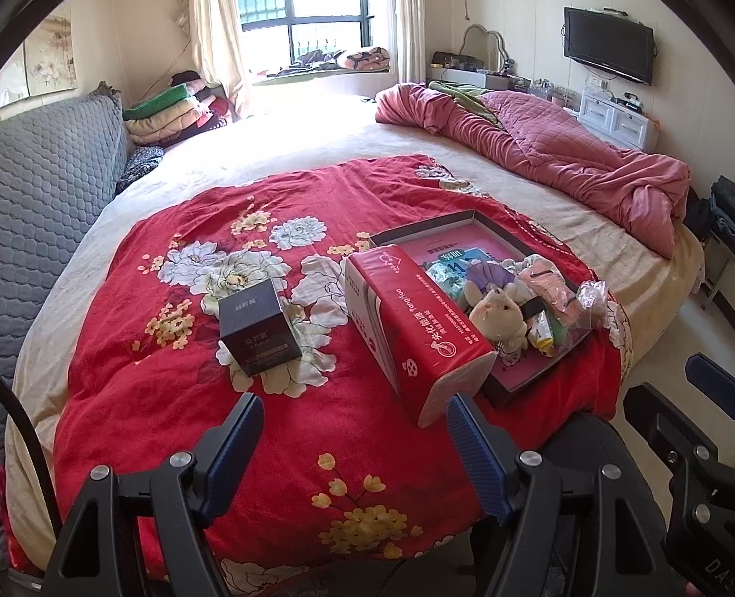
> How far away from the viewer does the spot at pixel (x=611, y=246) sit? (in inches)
19.9
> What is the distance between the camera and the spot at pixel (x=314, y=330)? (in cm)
36.6
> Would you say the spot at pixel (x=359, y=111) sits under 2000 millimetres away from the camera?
yes
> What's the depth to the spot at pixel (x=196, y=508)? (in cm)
5.4
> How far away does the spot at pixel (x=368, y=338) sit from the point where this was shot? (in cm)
33.0
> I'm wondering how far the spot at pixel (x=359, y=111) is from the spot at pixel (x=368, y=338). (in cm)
149.8
